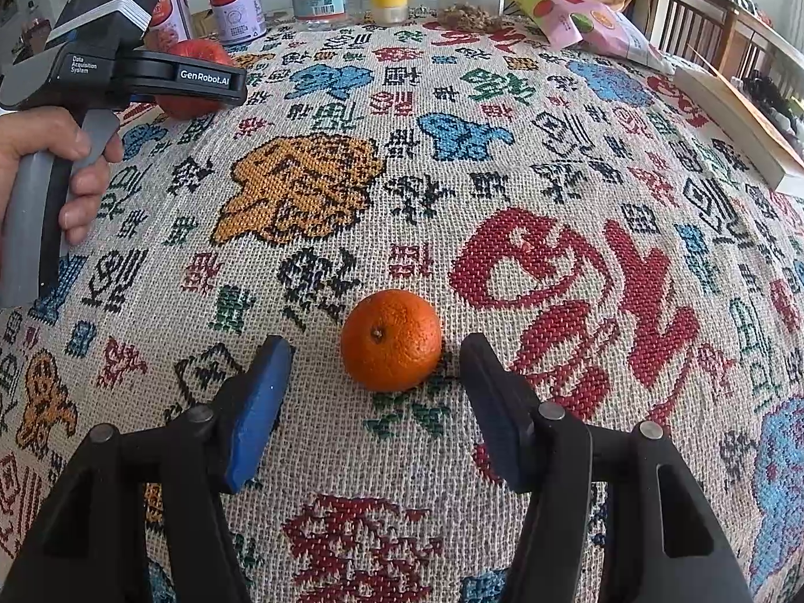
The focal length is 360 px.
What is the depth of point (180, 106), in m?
0.238
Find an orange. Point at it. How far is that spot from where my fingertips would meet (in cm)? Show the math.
Where the fingertips would meet: pixel (375, 349), depth ≈ 12.9 cm
Orange: pixel (391, 340), depth ≈ 10.5 cm
Forward = object depth − fingertip depth = 10.5 − 12.9 = -2.4 cm
Right of the fingertips ≈ 0.5 cm
Down from the fingertips ≈ -1.0 cm
Total distance = √(forward² + right² + down²) = √((-2.4)² + 0.5² + (-1.0)²) = 2.6 cm
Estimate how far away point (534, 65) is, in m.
0.284
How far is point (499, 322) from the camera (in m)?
0.129
